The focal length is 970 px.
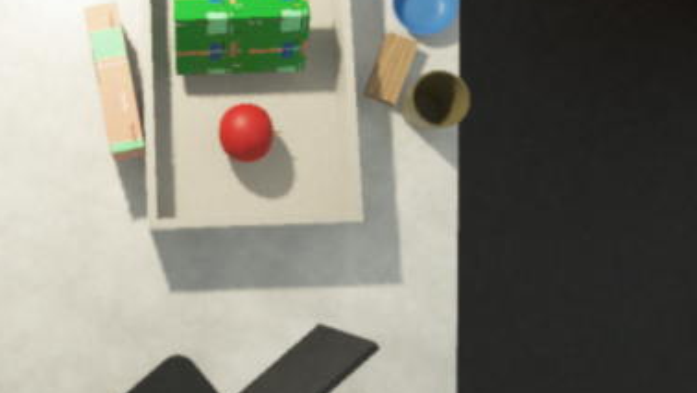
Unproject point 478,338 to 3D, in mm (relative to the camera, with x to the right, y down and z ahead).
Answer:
(273, 305, 2204)

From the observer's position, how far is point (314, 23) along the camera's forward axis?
4.192ft

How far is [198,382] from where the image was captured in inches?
47.50

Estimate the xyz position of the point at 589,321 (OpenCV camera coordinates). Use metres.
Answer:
(0.509, 0.269, 2.250)

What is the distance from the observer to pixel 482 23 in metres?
2.265

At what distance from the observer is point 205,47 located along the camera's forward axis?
1.174m

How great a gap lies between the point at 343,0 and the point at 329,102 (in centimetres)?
13.6

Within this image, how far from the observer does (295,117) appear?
1.263 metres

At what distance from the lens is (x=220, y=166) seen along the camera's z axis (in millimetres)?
1240

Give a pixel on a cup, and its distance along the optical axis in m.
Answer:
(436, 100), 1.292 m

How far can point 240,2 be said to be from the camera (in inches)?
45.64

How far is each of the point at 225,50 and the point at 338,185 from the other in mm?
229

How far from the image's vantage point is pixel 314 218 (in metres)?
1.184
